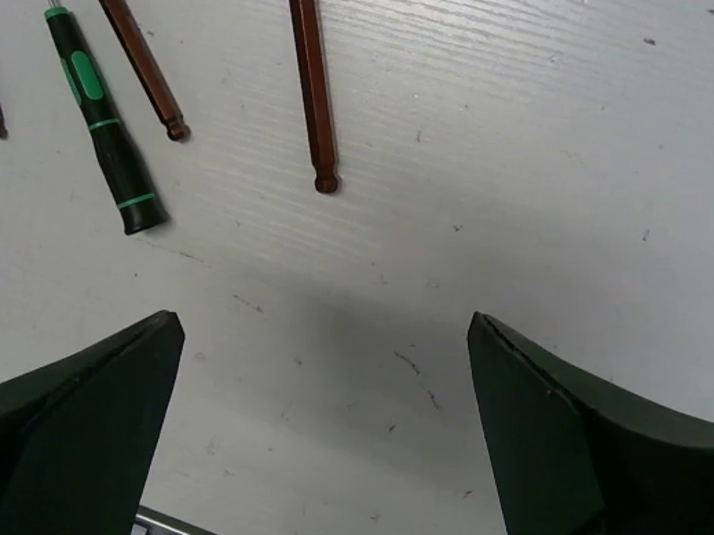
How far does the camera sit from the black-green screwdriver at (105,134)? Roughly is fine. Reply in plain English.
Roughly 227 millimetres from the viewpoint.

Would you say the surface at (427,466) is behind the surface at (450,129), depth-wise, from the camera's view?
yes

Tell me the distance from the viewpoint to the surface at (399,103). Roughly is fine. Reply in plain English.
That's 218 millimetres.

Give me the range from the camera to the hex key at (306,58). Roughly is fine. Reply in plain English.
Approximately 211 millimetres.

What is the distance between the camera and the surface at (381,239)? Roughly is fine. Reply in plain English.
Around 236 millimetres.

